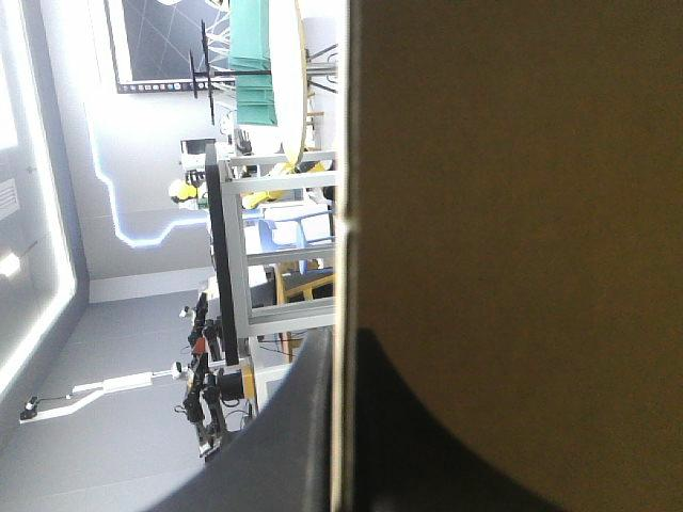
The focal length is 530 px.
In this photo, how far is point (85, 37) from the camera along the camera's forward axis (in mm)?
4944

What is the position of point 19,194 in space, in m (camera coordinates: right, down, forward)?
(-2.763, -0.308, 4.642)

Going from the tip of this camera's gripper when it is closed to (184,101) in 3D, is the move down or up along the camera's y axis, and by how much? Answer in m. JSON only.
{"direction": "up", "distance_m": 1.297}

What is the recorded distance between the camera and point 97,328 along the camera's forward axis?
5.035 metres

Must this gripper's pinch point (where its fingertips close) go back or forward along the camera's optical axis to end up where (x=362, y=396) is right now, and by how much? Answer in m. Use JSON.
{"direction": "back", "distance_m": 0.032}

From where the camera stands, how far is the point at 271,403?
8.5cm

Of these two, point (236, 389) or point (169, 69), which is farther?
point (169, 69)

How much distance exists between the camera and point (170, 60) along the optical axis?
5.066 m

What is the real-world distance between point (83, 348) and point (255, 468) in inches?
208.16

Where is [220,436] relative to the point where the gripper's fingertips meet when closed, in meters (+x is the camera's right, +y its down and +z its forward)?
(-0.458, 0.779, 1.956)

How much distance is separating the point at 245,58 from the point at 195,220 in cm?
297.4

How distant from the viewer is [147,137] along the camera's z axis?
17.296ft

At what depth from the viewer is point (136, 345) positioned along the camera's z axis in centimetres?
473.5

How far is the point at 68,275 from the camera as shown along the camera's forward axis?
16.992 ft

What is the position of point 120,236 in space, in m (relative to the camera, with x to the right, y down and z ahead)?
(-2.249, 0.066, 5.498)

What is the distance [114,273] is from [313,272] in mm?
2246

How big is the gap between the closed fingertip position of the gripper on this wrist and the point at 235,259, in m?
1.820

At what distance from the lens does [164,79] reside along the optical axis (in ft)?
16.741

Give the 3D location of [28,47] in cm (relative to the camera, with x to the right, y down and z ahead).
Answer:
(-269.7, -159.7, 465.8)

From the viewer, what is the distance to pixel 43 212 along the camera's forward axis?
4.962 meters

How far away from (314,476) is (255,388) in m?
2.065

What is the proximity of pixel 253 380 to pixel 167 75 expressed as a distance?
3936 millimetres

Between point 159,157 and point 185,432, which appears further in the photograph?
point 159,157

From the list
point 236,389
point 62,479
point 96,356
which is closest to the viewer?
point 236,389

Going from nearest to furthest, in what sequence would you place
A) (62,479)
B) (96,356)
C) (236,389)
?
(236,389) < (62,479) < (96,356)

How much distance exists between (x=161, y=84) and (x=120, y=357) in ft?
8.431

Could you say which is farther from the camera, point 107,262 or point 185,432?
point 107,262
